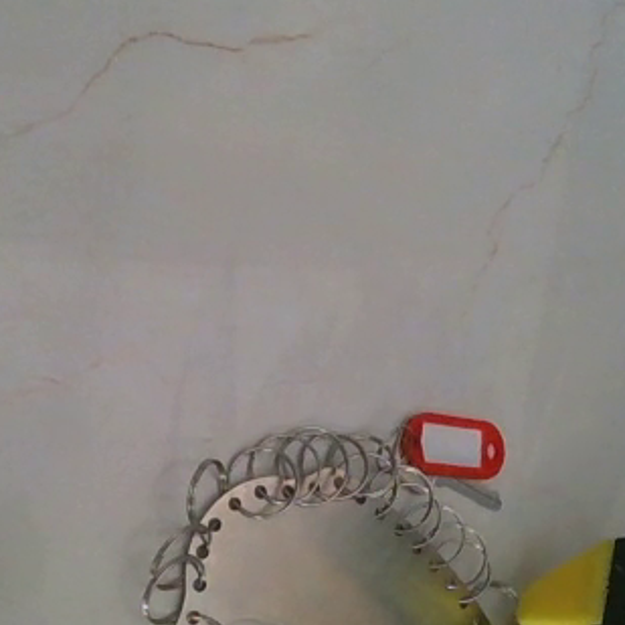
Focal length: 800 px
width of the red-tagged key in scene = 2.1 cm
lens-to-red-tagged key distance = 28.6 cm
